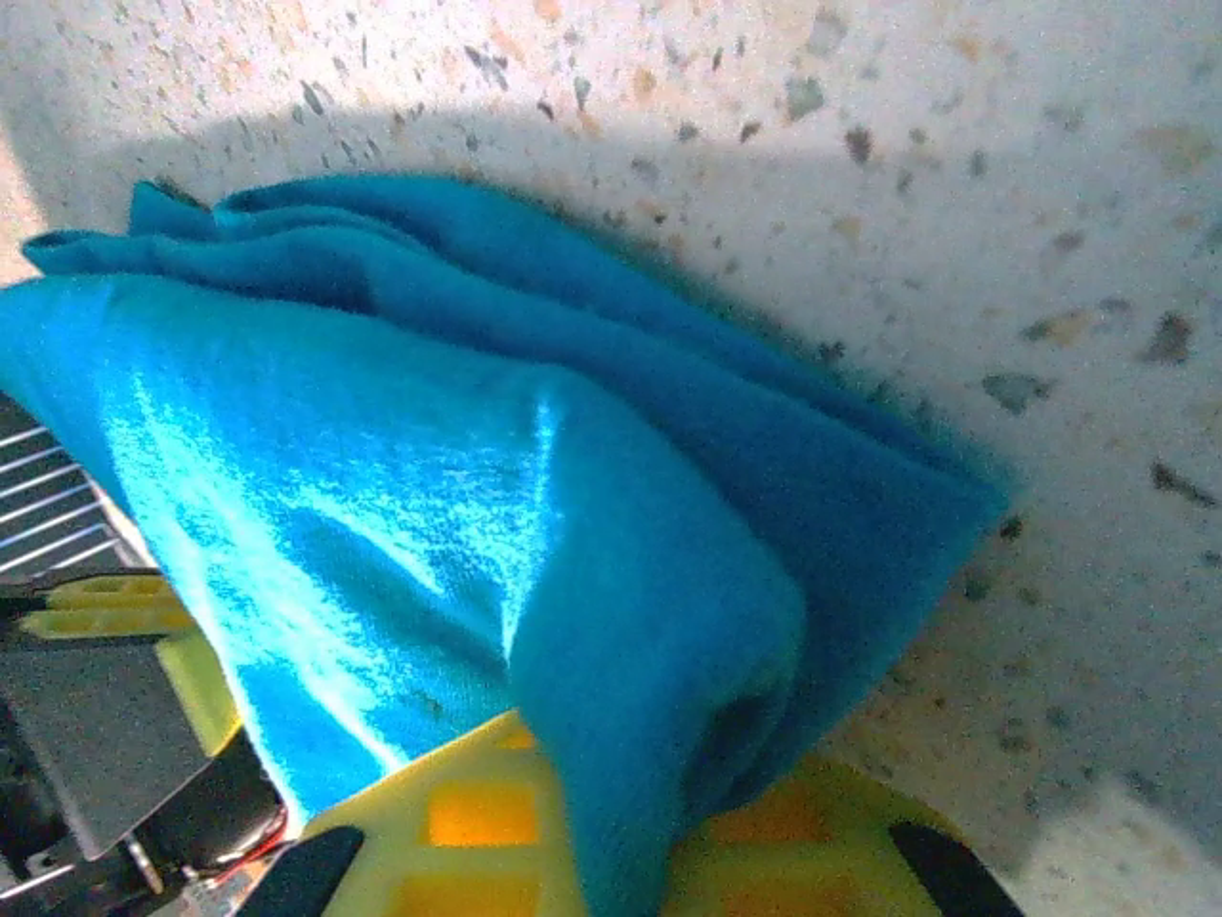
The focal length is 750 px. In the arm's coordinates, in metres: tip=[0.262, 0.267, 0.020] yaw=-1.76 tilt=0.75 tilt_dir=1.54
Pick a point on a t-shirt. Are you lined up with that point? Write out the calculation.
T-shirt: pixel (478, 497)
Where the gripper would land if lowered vertically: (690, 683)
Offset right in the image ≈ -0.013 m
Offset up in the image ≈ 0.036 m
Image right, in the arm's axes = (cos(yaw), sin(yaw)) = (cos(-1.76), sin(-1.76)) = (-0.188, -0.982)
Image up, in the arm's axes = (-sin(yaw), cos(yaw)) = (0.982, -0.188)
Move = offset right × image right + offset up × image up = -0.013 × (-0.188, -0.982) + 0.036 × (0.982, -0.188) = (0.038, 0.006) m
New position = tip + move = (0.262, 0.267) + (0.038, 0.006) = (0.300, 0.273) m
Distance to move = √(0.038² + 0.006²) = 0.038 m
Lined up (within 0.02 m)? 0.038 ≥ 0.02, so no
